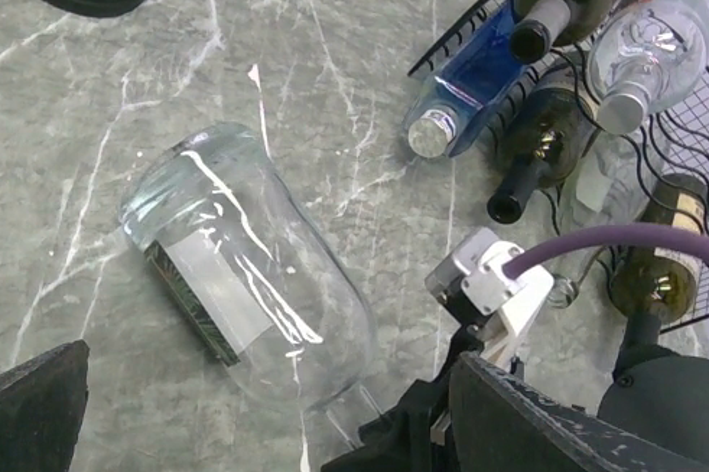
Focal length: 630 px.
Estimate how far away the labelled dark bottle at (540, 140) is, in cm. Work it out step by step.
Physical size: about 7.0 cm
Edges: (511, 122), (576, 163)
Apparent size = sqrt((576 - 511)^2 + (163 - 122)^2) = 77 px
Depth = focal length * physical size / apparent size = 630 * 7.0 / 77 = 57.3 cm
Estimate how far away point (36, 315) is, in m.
0.341
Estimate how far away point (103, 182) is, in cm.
39.1
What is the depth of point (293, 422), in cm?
40.3
